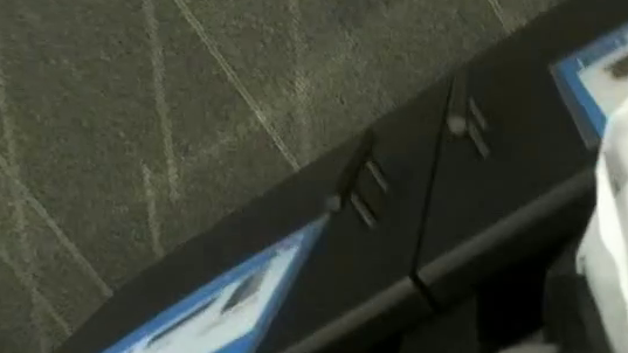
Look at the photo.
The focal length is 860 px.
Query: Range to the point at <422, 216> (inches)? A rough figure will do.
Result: ~18in
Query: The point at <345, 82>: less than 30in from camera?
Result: No
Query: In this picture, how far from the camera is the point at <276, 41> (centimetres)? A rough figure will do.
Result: ~104cm
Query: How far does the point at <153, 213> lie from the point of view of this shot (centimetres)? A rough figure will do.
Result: ~113cm
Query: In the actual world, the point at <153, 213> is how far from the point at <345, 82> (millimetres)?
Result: ~301mm
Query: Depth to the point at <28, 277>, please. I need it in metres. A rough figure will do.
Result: ~1.19m
